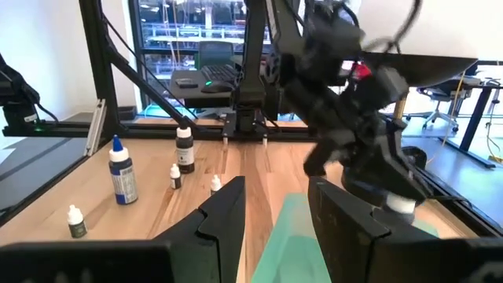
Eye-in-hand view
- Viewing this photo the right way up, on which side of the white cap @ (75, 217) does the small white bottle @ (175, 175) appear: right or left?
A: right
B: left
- A
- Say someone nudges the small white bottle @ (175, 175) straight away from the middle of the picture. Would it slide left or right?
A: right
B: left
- B
